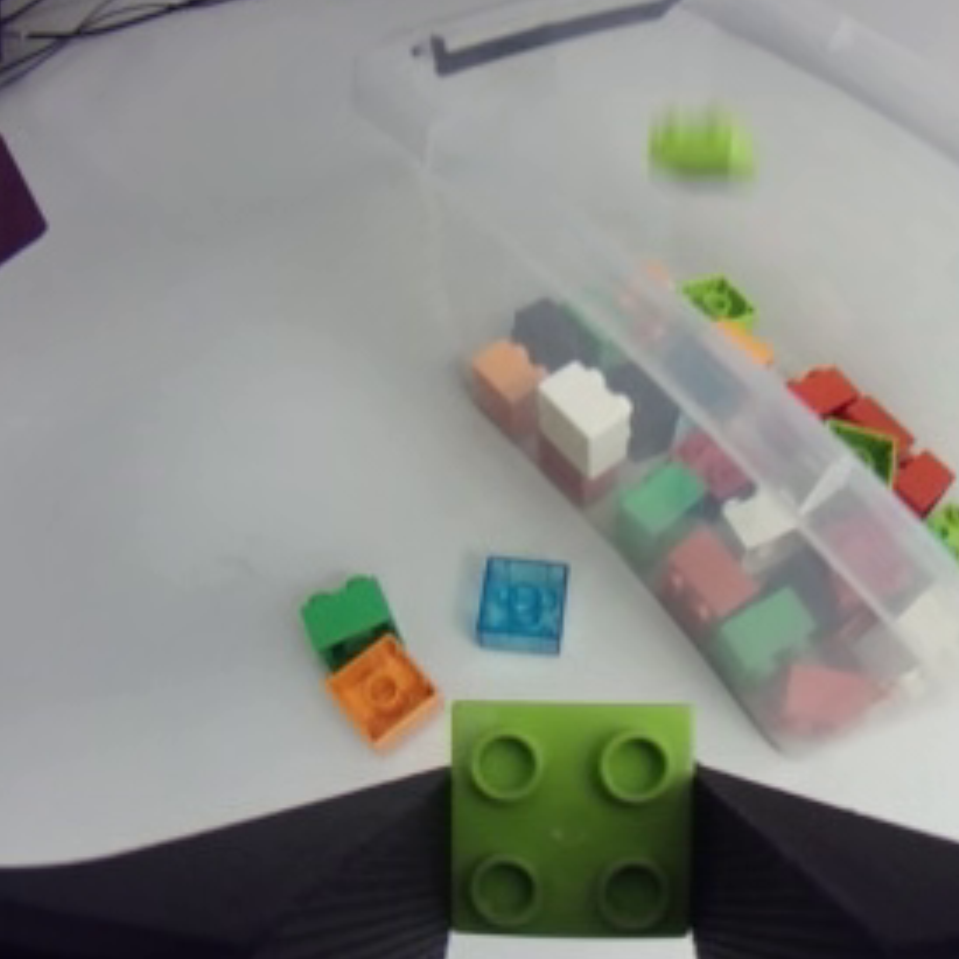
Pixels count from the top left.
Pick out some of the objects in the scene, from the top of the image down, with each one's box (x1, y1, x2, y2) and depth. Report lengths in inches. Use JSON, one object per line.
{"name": "orange toy brick", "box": [469, 340, 546, 441], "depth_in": 12.7}
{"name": "white toy brick", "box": [536, 364, 634, 480], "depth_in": 11.1}
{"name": "orange toy brick", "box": [788, 368, 858, 416], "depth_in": 13.3}
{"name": "orange toy brick", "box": [892, 452, 956, 518], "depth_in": 12.5}
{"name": "blue translucent toy brick", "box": [476, 556, 567, 654], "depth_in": 11.9}
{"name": "orange toy brick", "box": [326, 634, 441, 749], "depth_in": 11.5}

